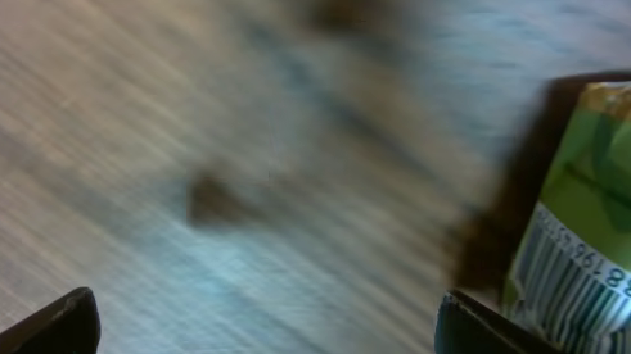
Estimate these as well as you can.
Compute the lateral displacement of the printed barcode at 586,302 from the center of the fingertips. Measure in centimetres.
right: 5.8 cm
